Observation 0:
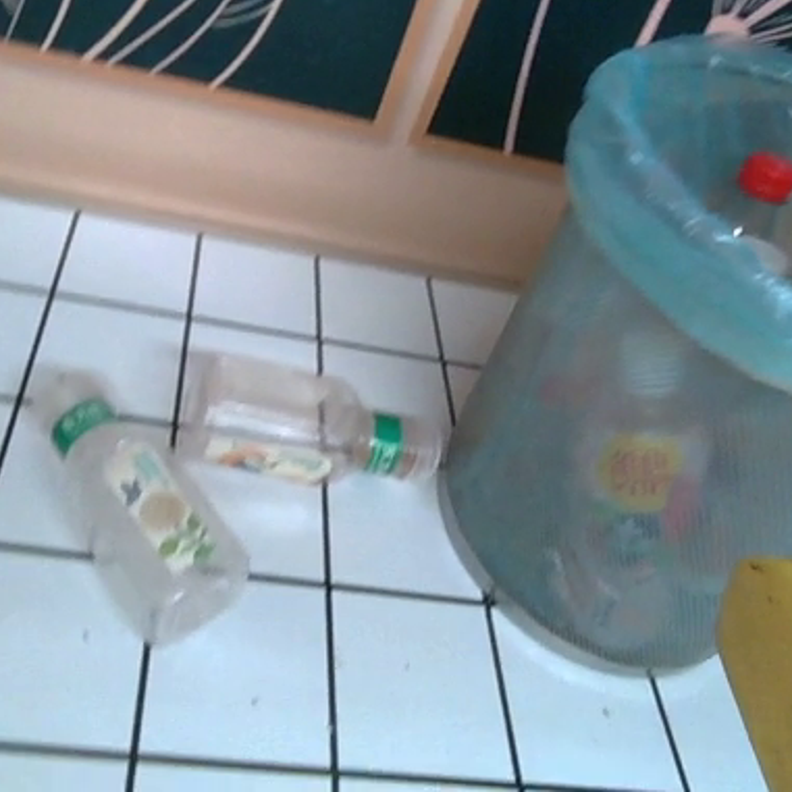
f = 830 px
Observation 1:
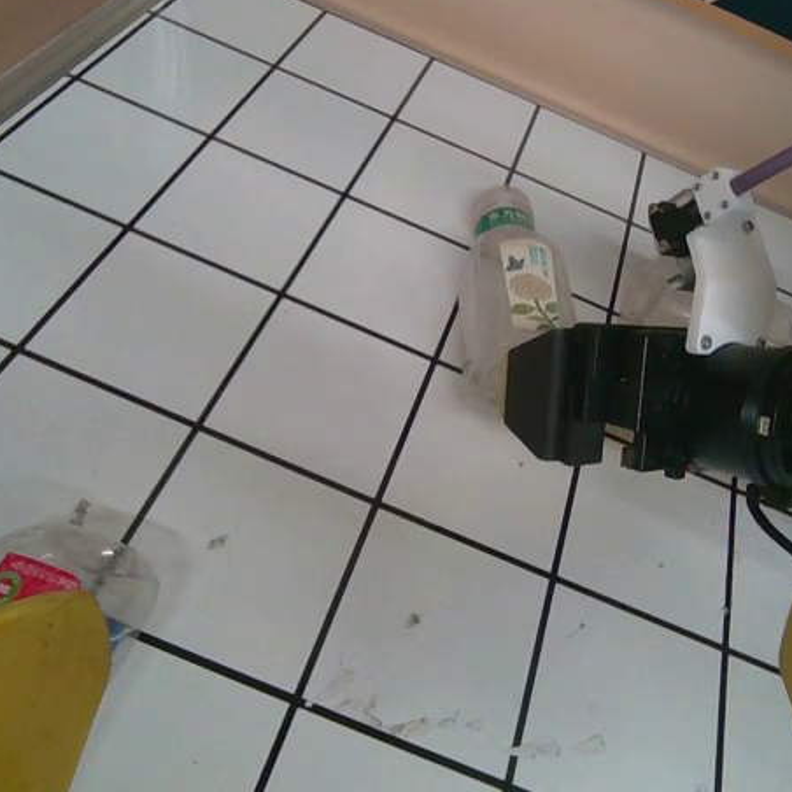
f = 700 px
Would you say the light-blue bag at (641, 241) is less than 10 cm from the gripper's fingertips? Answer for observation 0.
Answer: no
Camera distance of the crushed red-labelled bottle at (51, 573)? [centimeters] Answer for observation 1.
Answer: 24.9
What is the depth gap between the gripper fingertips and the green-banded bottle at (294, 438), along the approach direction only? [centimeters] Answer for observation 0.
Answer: 33.8
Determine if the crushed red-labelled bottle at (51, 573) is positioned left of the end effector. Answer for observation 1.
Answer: yes
